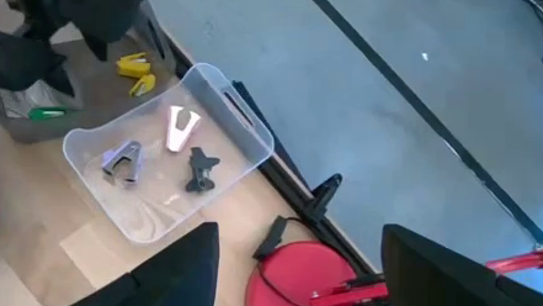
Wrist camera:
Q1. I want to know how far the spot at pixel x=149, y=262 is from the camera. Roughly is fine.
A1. Approximately 0.08 meters.

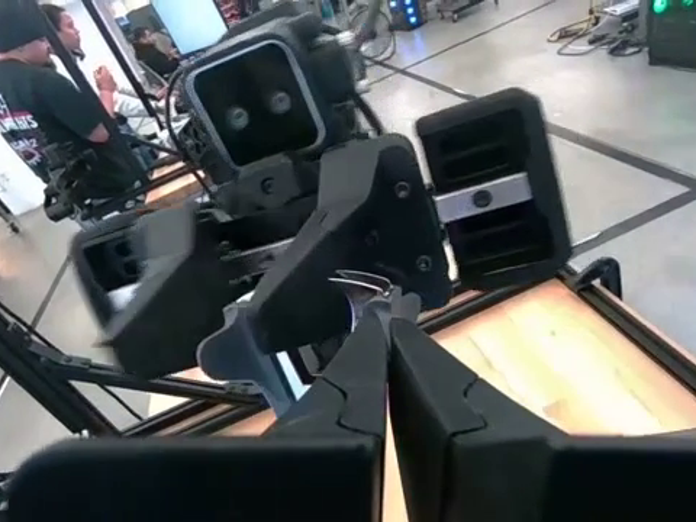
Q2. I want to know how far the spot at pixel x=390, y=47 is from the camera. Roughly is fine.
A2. Approximately 6.15 meters.

